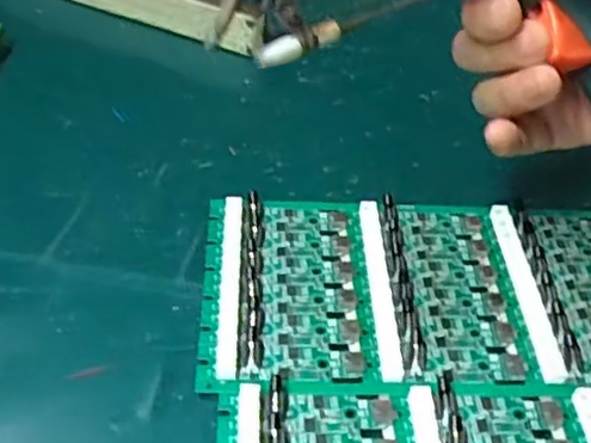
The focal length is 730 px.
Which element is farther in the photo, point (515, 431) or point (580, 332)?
point (580, 332)

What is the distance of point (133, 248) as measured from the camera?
0.33m

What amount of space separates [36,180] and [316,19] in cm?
18.8

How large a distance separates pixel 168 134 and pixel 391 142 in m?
0.12

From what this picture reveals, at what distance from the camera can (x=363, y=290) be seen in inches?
12.30

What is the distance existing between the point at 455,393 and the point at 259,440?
7.7cm

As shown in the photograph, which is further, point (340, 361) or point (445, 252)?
point (445, 252)

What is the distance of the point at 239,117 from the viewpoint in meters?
0.40

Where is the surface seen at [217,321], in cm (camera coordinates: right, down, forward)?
(-3.1, 4.0, 29.4)

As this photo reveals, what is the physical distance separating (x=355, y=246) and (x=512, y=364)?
84 mm

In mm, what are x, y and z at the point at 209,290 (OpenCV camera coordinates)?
(-36, 29, 308)

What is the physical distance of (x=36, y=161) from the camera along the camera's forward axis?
0.37 meters

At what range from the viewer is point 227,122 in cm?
39.7

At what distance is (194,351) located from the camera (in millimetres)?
290

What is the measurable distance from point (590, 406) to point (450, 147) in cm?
16.3

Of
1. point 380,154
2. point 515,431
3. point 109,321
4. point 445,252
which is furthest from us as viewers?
point 380,154

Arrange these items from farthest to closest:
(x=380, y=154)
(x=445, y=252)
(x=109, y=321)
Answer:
(x=380, y=154), (x=445, y=252), (x=109, y=321)

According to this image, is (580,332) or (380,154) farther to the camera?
(380,154)

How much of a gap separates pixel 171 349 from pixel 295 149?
137 millimetres

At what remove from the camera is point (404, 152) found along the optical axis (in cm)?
39.1

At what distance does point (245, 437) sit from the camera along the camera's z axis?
10.19 inches

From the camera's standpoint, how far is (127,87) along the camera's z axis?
0.42m

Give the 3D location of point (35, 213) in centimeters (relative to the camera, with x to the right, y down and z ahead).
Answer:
(-12.0, -0.4, 33.7)
